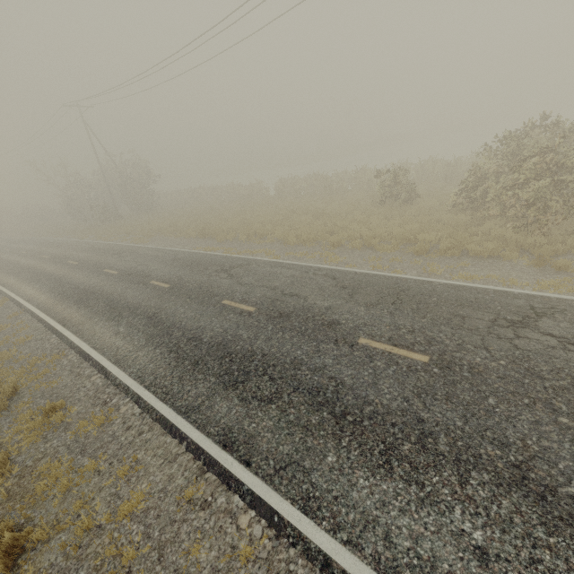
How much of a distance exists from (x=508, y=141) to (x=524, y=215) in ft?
11.4

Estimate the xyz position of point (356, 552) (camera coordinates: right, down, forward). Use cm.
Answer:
(84, 320, 347)

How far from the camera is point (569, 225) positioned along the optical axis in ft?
34.3

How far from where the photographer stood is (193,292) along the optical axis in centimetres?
1084

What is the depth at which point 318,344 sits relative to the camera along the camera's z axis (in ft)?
22.4

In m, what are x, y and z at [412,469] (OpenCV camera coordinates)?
(1.78, 2.60, 4.09)

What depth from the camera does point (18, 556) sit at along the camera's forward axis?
14.0 feet

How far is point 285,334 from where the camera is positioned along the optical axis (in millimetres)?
7414

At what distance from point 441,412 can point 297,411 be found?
2.45m

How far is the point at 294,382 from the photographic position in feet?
19.5

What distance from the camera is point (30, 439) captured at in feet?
20.1

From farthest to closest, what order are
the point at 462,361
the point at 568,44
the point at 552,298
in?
the point at 568,44 > the point at 552,298 > the point at 462,361

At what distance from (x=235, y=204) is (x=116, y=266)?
14.1 m

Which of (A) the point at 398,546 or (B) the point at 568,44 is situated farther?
(B) the point at 568,44

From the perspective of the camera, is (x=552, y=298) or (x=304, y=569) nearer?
(x=304, y=569)

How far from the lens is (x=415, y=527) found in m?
3.53

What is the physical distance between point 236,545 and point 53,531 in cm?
305

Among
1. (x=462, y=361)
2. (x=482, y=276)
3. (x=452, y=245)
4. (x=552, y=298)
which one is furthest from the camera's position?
(x=452, y=245)

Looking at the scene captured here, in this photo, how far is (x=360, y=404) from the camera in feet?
16.9

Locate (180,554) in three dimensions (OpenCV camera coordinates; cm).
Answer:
(-145, 365, 391)
